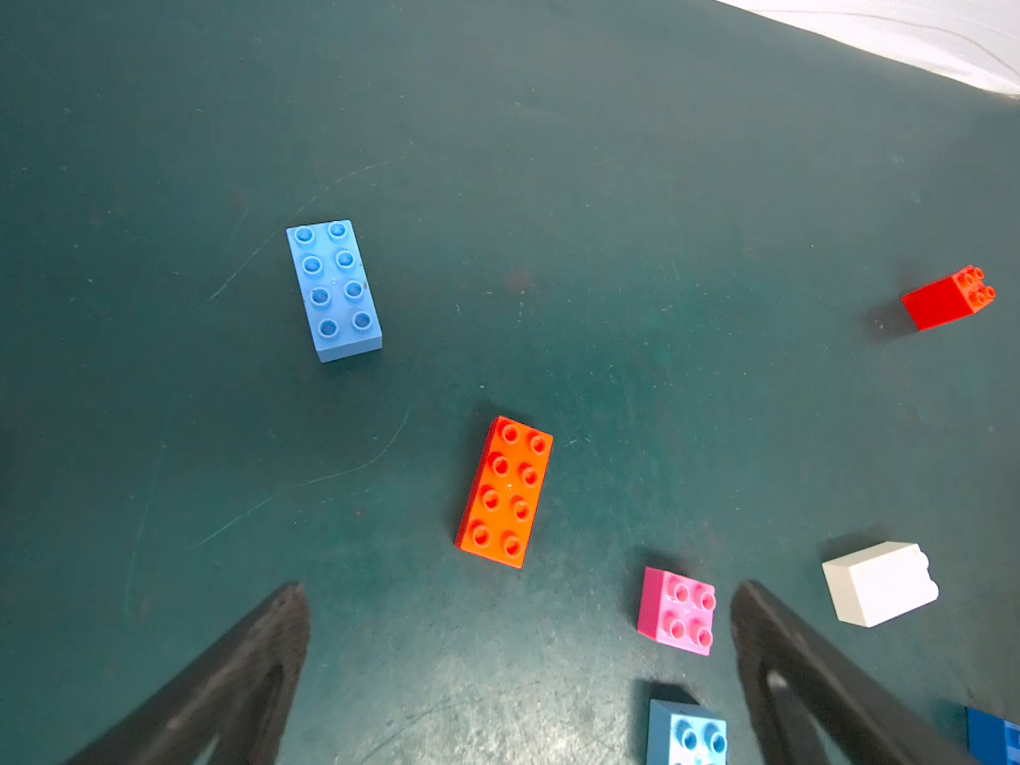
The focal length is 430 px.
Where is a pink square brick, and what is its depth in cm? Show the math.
Pixel: (679, 601)
Edge pixels: (641, 601), (712, 621)
Size in pixels = √((712 - 641)² + (621 - 601)²) = 74 px
Actual size ≈ 3.6 cm
Distance = focal length · actual size / size in pixels = 430 · 3.6 / 74 = 20.9 cm
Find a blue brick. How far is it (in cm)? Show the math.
Pixel: (343, 322)
Edge pixels: (319, 224), (351, 355)
Size in pixels = √((351 - 319)² + (355 - 224)²) = 135 px
Actual size ≈ 6.7 cm
Distance = focal length · actual size / size in pixels = 430 · 6.7 / 135 = 21.3 cm
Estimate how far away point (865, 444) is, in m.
0.311
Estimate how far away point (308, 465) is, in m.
0.204
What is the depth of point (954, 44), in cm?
48.2
